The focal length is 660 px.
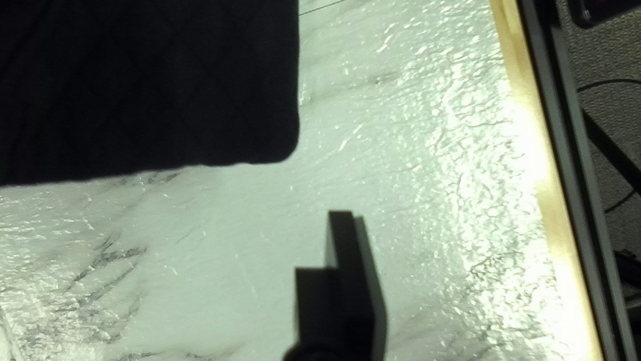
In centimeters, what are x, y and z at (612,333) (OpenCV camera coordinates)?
(18.2, 9.6, 41.7)

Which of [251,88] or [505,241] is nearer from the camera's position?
[251,88]

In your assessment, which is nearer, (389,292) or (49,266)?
(49,266)

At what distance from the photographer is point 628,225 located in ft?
4.482

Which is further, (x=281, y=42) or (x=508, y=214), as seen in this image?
(x=508, y=214)

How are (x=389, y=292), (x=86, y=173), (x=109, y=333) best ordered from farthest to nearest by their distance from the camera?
(x=389, y=292)
(x=109, y=333)
(x=86, y=173)

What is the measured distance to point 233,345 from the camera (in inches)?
14.62

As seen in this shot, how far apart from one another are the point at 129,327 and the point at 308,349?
0.283 meters

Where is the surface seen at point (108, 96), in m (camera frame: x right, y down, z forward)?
(-0.108, -0.042, 0.330)

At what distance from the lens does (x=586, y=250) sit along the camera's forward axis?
408 millimetres

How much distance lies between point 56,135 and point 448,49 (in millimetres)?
215

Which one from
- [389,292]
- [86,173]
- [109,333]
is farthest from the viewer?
[389,292]

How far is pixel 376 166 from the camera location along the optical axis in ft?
1.235

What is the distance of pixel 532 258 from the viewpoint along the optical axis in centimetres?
40.0

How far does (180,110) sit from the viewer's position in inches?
13.26

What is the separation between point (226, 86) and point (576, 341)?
0.863ft

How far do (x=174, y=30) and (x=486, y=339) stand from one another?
253mm

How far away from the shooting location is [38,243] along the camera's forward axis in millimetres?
346

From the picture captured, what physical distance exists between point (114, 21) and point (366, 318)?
0.265 m

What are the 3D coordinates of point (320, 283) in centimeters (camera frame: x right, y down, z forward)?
(0.0, 2.0, 12.8)

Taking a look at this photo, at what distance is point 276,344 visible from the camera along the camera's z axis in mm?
376

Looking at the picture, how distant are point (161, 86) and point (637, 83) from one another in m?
1.259

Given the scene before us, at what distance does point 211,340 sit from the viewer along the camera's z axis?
36.9 cm
